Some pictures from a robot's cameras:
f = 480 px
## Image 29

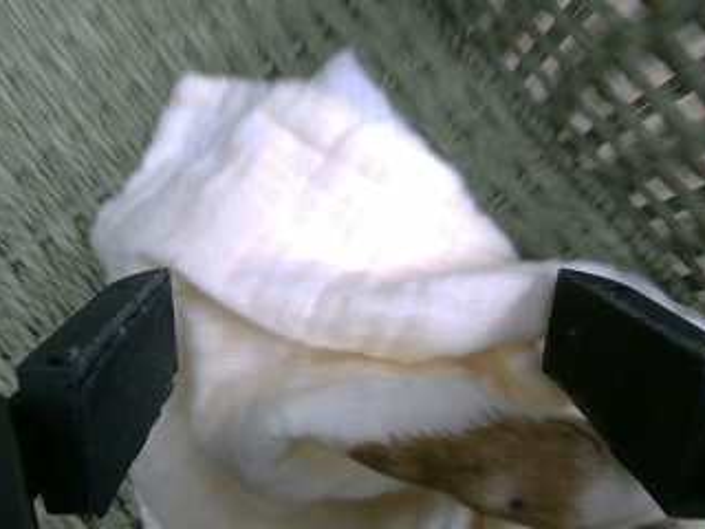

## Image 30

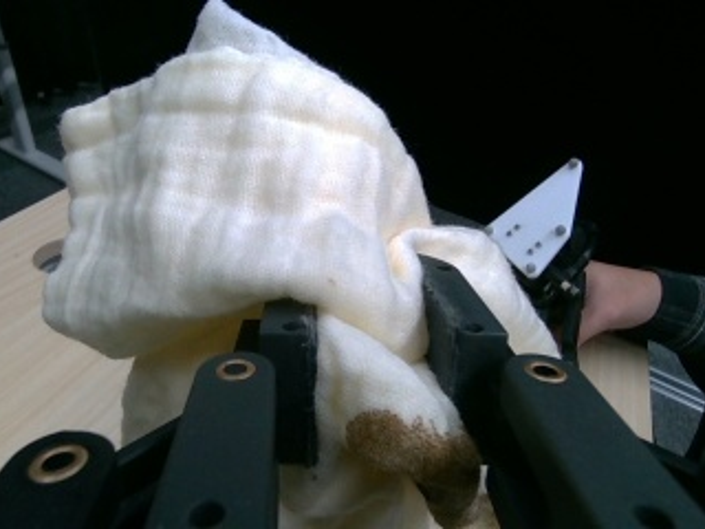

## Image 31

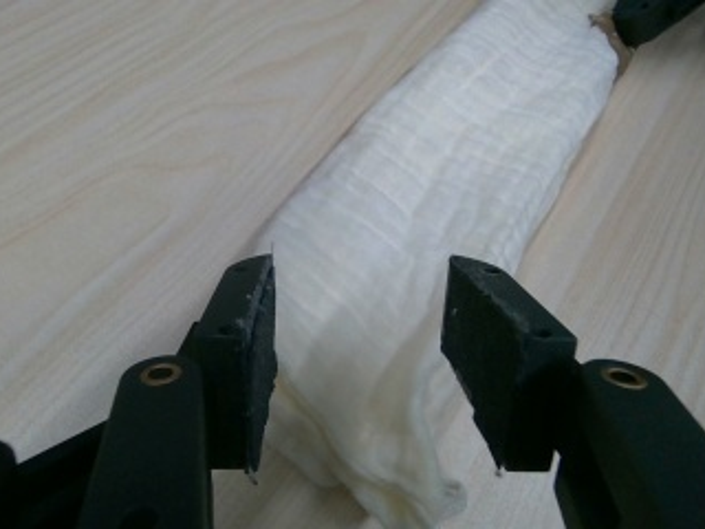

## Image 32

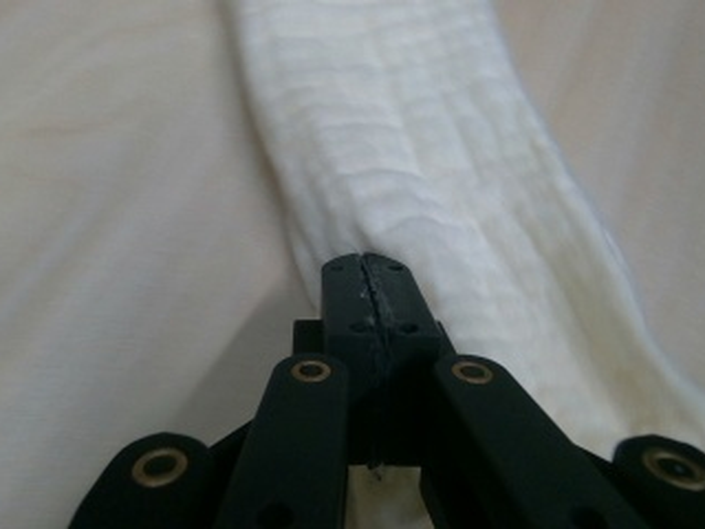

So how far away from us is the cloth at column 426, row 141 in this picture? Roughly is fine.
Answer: 121 millimetres.
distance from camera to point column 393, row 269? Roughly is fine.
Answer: 95 millimetres.
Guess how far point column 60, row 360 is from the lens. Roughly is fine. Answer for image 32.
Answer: 102 millimetres.
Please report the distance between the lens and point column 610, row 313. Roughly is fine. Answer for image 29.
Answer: 82 millimetres.
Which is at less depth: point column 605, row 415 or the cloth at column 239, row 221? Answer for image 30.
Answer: Point column 605, row 415.
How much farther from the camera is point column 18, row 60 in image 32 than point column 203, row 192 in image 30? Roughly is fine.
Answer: 30 millimetres.
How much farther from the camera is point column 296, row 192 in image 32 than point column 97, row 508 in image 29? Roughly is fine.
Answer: 41 millimetres.
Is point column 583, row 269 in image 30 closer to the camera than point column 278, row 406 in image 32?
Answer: Nope.
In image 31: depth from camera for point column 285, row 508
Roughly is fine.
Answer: 128 millimetres.
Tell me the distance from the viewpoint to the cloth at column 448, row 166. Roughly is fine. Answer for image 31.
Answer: 188 millimetres.
